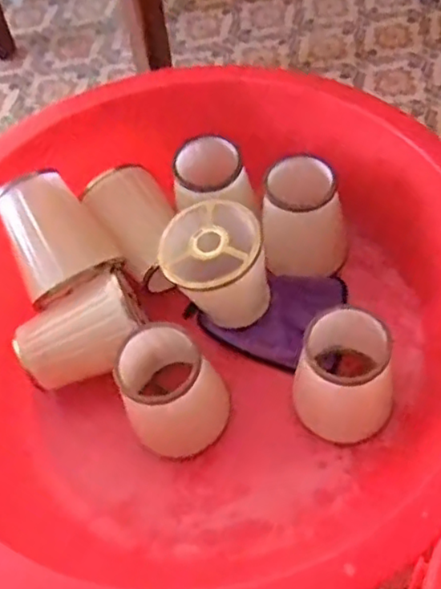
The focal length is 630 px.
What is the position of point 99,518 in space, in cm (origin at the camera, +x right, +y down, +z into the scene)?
(-13.6, 25.4, 74.1)

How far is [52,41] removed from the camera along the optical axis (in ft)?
4.17

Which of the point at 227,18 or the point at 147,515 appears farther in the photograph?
the point at 227,18

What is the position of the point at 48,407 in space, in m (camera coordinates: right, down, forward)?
(-0.215, 0.142, 0.823)

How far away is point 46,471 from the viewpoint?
774mm

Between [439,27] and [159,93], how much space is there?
66.3 centimetres

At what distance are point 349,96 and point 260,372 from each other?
0.38 metres

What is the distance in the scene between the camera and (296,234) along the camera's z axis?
83.3cm

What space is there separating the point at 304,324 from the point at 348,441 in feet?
0.53

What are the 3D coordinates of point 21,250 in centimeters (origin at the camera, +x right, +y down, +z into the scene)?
(-24.6, -5.5, 80.8)

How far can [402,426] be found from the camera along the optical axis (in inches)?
29.41

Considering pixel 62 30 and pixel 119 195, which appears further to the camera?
pixel 62 30

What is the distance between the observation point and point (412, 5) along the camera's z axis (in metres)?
1.25

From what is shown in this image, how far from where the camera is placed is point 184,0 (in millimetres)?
1349

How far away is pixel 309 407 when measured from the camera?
771 mm

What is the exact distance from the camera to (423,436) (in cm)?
73.3

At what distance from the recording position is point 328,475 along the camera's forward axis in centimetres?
74.3

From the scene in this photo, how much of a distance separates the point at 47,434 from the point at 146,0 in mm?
667

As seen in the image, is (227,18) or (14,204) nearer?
(14,204)

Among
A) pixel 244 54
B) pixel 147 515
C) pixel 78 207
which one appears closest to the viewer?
pixel 147 515

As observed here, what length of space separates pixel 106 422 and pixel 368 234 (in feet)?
1.34

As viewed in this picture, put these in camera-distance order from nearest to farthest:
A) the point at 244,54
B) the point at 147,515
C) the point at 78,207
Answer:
1. the point at 147,515
2. the point at 78,207
3. the point at 244,54

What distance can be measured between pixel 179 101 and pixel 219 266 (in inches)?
12.43
